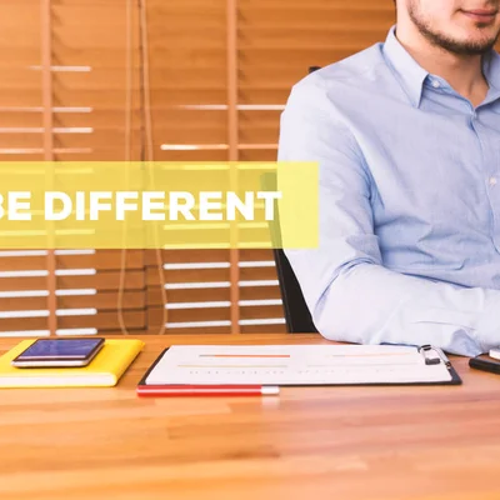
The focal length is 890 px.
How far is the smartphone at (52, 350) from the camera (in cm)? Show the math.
Edge pixels: (18, 354), (97, 353)
Real size across the view ≈ 9.2 cm
Apparent size = √((97 − 18)² + (354 − 353)²) = 79 px
Distance = focal length × real size ÷ apparent size = 890 × 9.2 ÷ 79 = 103.6 cm
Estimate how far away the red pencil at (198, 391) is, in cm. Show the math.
Edge pixels: (136, 391), (279, 390)
Real size across the view ≈ 15.2 cm
Apparent size = √((279 − 136)² + (391 − 390)²) = 143 px
Distance = focal length × real size ÷ apparent size = 890 × 15.2 ÷ 143 = 94.6 cm
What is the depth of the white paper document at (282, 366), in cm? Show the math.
Edge pixels: (152, 364), (452, 366)
Real size across the view ≈ 35.6 cm
Apparent size = √((452 − 152)² + (366 − 364)²) = 300 px
Distance = focal length × real size ÷ apparent size = 890 × 35.6 ÷ 300 = 105.6 cm
